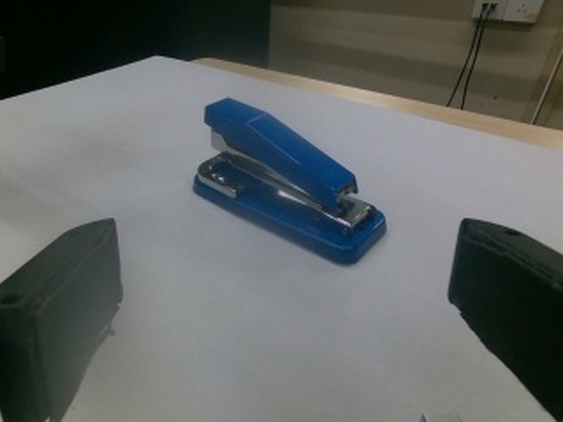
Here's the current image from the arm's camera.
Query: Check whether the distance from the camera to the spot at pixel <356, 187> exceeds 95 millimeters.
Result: Yes.
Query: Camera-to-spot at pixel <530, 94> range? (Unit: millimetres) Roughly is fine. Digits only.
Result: 1268
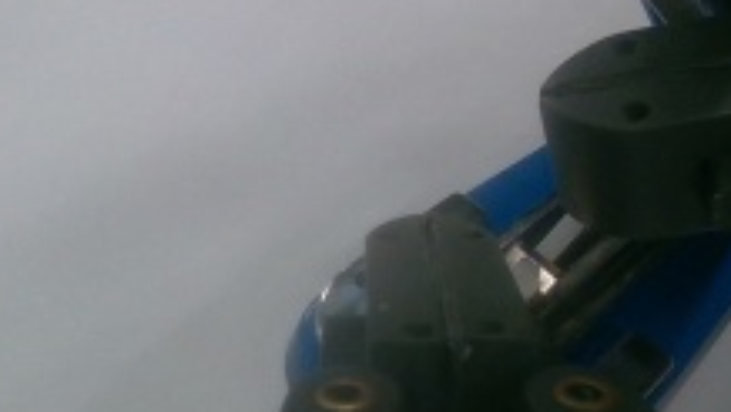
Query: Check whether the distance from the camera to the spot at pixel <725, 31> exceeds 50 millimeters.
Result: Yes.
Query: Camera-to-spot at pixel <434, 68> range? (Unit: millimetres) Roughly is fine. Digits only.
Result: 201
